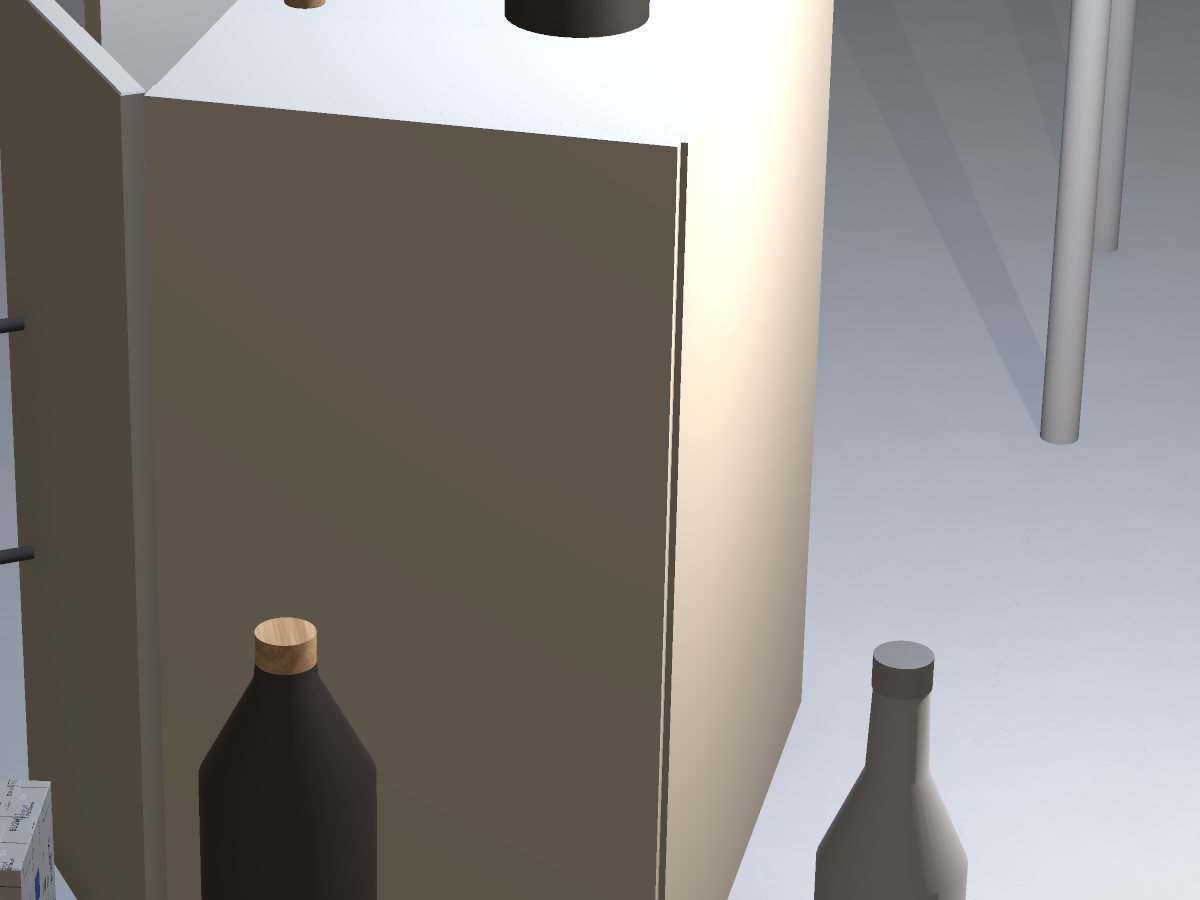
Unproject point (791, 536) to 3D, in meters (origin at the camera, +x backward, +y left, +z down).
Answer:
(-2.434, -0.116, 0.052)

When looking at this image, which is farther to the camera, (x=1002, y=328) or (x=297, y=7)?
(x=1002, y=328)

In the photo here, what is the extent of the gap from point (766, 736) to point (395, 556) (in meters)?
0.433

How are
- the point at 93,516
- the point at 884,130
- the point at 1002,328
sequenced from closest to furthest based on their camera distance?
the point at 93,516
the point at 1002,328
the point at 884,130

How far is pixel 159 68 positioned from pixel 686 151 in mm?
474

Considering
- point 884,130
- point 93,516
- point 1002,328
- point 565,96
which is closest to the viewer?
point 565,96

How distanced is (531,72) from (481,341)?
0.141 metres

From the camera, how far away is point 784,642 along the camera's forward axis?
8.051ft

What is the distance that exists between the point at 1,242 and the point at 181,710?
3.871 ft

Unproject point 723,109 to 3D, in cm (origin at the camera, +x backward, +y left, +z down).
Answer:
(-202.8, -6.2, -17.1)

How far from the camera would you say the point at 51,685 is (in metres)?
2.294

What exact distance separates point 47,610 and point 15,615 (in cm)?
37.7

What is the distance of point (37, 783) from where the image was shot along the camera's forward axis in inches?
83.36

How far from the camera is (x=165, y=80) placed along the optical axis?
2.005 meters

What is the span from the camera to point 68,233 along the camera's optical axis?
2112 millimetres

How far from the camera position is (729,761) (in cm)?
228.7

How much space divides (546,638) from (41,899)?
30.2 centimetres

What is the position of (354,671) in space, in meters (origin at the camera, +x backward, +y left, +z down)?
(-2.092, 0.127, 0.115)

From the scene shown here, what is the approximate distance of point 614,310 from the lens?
197.5cm

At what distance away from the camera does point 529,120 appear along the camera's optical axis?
196.3 centimetres

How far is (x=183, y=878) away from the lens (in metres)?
2.168

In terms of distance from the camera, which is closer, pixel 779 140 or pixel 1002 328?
pixel 779 140
